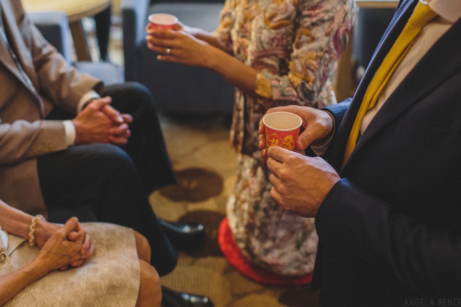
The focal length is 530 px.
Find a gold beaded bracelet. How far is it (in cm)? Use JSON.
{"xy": [33, 228], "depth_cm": 110.9}
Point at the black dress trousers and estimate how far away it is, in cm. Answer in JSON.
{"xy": [113, 175], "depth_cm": 127.5}
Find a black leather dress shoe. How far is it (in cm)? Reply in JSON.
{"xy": [184, 233], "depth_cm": 155.0}
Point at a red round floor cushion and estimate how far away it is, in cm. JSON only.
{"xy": [249, 268], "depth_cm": 150.8}
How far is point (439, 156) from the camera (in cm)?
86.3
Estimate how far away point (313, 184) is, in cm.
93.5
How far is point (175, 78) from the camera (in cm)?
200.4
